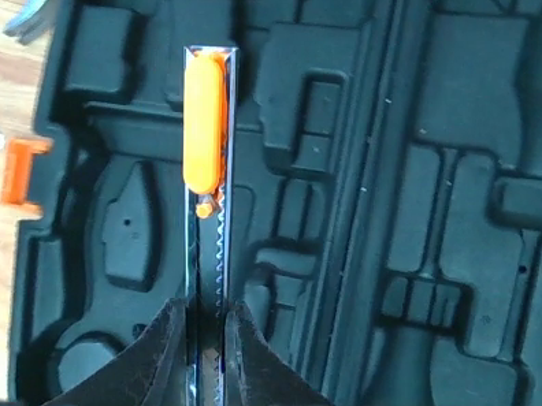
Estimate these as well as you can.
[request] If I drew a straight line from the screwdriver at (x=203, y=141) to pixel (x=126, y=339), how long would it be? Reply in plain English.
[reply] Measured in 3D, the distance from the screwdriver at (x=203, y=141) to pixel (x=126, y=339) is 16.4 cm.
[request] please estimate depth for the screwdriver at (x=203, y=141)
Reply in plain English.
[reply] Measured from the camera, the screwdriver at (x=203, y=141) is 11.4 cm away.
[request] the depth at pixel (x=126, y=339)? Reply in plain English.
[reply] In camera coordinates, pixel (x=126, y=339) has a depth of 24.7 cm.
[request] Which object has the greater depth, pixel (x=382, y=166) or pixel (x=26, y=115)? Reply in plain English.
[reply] In terms of distance to the camera, between pixel (x=382, y=166) and pixel (x=26, y=115) the larger belongs to pixel (x=26, y=115).
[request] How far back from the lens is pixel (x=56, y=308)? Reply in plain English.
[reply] The camera sees pixel (x=56, y=308) at a depth of 23.9 cm.
